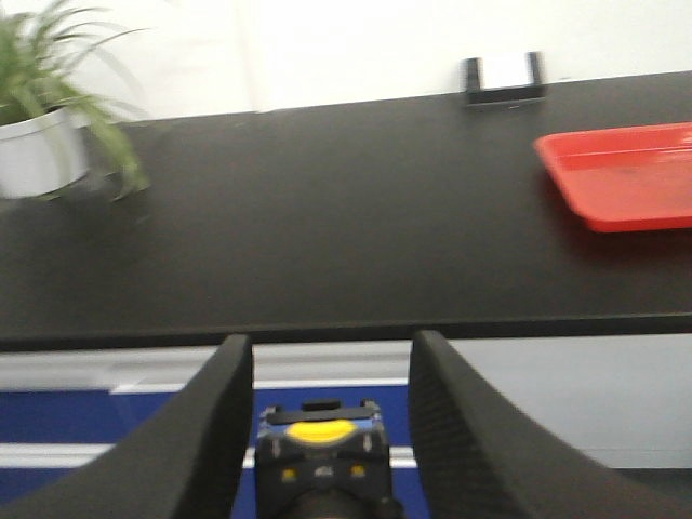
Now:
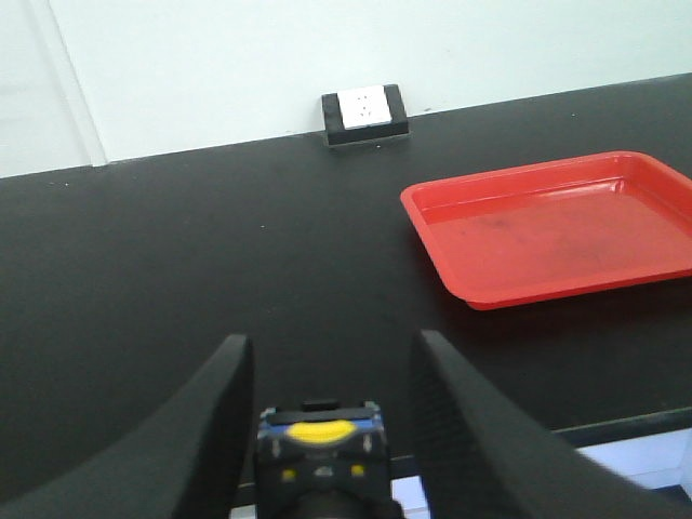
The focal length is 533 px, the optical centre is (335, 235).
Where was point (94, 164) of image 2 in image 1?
[261, 110]
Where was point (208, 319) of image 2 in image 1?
[367, 222]
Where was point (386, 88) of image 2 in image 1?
[529, 54]
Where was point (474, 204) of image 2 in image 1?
[604, 157]
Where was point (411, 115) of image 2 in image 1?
[548, 82]
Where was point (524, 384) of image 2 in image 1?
[637, 284]
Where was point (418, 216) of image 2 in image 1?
[552, 161]
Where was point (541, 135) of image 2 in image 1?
[677, 105]
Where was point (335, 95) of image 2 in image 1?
[479, 59]
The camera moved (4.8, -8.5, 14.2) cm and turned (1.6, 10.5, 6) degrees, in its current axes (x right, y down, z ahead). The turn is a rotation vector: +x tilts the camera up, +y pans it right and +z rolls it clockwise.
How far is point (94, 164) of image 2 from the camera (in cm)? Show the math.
Match in image 1: (261, 110)
Lens distortion: small
Without the rotation = (261, 110) rotated by (-1.6, -10.5, -6) degrees = (146, 134)
Shift in x = 146 − 94 = 52 px
Pixels from centre = 146 − 335 = -189 px
Depth = (focal length × move right − pixels from centre × move ahead) ÷ shift = (533 × 4.8 − (-189) × 14.2) ÷ 52 = (2558.4 − (-2683.8)) ÷ 52 = 5242.2 ÷ 52 = 100.8 cm
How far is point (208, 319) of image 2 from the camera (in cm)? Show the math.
Match in image 1: (367, 222)
Lens distortion: small
Without the rotation = (367, 222) rotated by (-1.6, -10.5, -6) degrees = (268, 239)
Shift in y = 239 − 319 = -80 px
Pixels from centre = 239 − 235 = 4 px
Depth = (focal length × move down − pixels from centre × move ahead) ÷ shift = (533 × (-8.5) − 4 × 14.2) ÷ (-80) = (-4530.5 − 56.8) ÷ (-80) = -4587.3 ÷ (-80) = 57.3 cm
